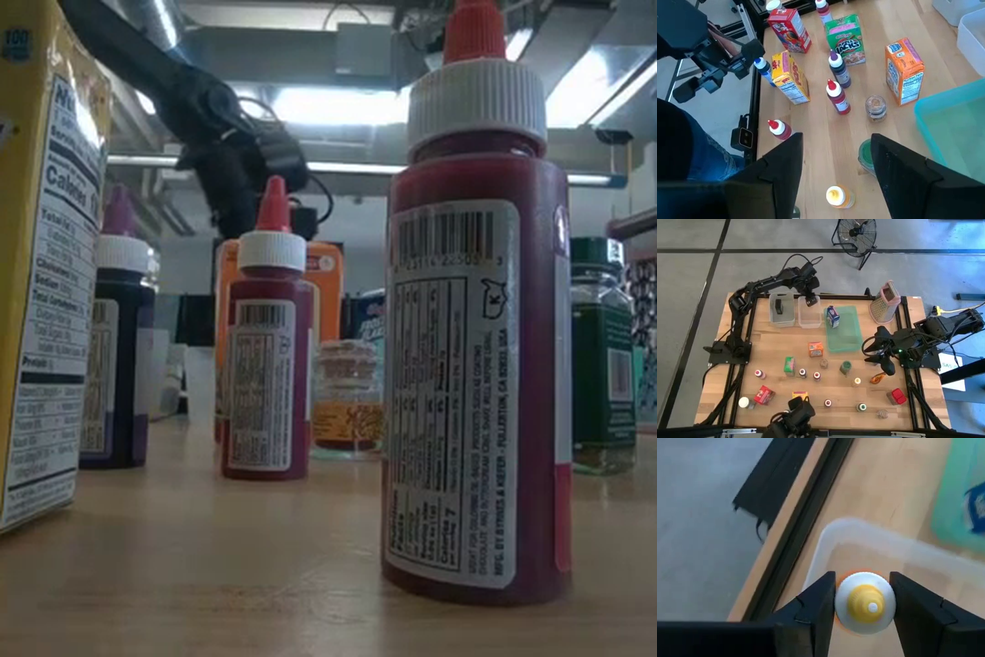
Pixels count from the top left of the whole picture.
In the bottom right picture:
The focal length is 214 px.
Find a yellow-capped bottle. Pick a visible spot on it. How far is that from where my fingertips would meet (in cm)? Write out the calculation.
Where the fingertips would meet: pixel (861, 581), depth ≈ 11.0 cm
Yellow-capped bottle: pixel (864, 603), depth ≈ 8.5 cm
Ahead = object depth - fingertip depth = 8.5 - 11.0 = -2.5 cm
Right of the fingertips ≈ -0.1 cm
Down from the fingertips ≈ 0.5 cm
Straight-line distance = √(ahead² + right² + down²) = √((-2.5)² + (-0.1)² + 0.5²) = 2.6 cm
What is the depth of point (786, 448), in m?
0.595
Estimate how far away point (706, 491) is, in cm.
106.8
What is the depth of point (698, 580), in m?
1.020
